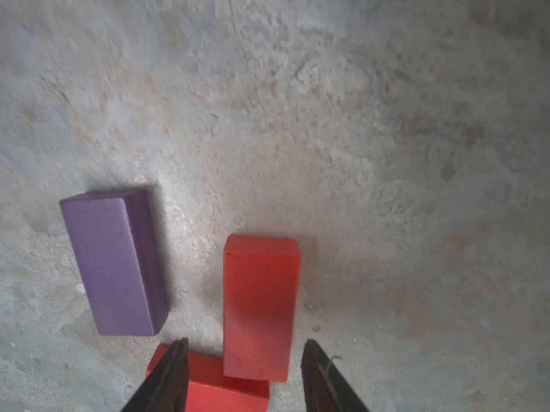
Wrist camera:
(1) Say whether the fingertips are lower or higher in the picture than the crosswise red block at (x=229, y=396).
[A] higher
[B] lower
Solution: A
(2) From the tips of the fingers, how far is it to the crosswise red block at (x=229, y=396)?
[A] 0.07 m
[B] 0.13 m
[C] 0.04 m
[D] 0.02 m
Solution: C
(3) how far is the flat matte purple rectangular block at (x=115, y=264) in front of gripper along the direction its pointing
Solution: 0.02 m
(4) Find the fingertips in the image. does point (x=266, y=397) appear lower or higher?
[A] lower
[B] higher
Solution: A
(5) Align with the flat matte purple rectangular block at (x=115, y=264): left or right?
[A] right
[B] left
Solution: B
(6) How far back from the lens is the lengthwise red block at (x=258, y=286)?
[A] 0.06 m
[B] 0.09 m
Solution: B
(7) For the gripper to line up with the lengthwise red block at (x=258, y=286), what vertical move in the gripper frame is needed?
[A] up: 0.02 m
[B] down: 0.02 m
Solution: A
